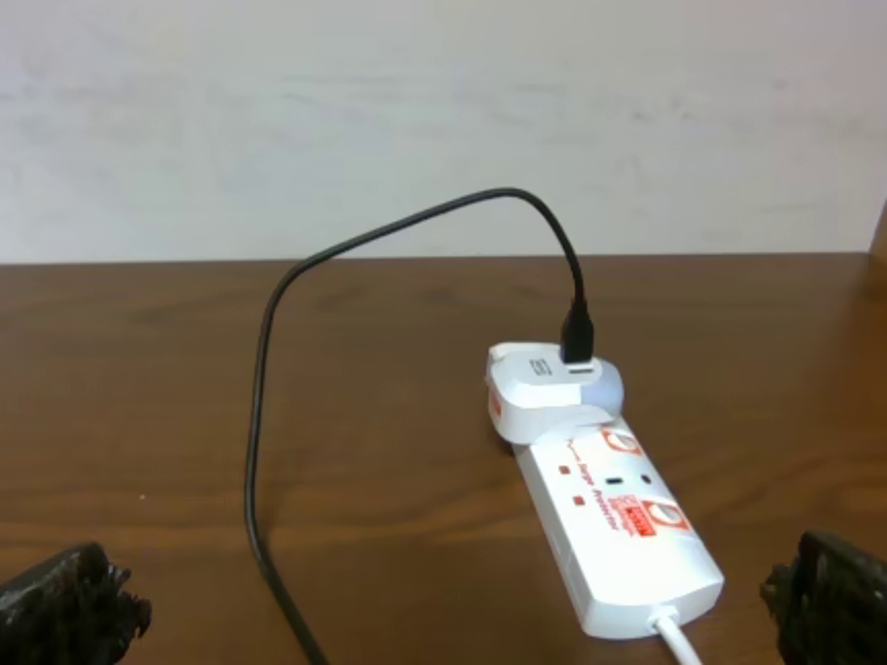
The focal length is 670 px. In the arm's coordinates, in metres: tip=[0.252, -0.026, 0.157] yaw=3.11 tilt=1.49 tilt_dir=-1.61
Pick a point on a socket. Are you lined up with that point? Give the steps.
Socket: pixel (621, 514)
Where the gripper would land if lowered straight down: below the image
Error right in the image: about 0.089 m
Error up in the image: about 0.173 m
Image right, in the arm's axes = (cos(yaw), sin(yaw)) = (cos(3.11), sin(3.11)) = (-1.000, 0.032)
Image up, in the arm's axes = (-sin(yaw), cos(yaw)) = (-0.032, -1.000)
Move = error right * image right + error up * image up = 0.089 * (-1.000, 0.032) + 0.173 * (-0.032, -1.000) = (-0.095, -0.170) m
Goal = tip + move = (0.252, -0.026) + (-0.095, -0.170) = (0.157, -0.196) m
Distance to move = sqrt((-0.095)^2 + (-0.170)^2) = 0.195 m
Lined up (within 0.02 m)? 0.195 >= 0.02, so no
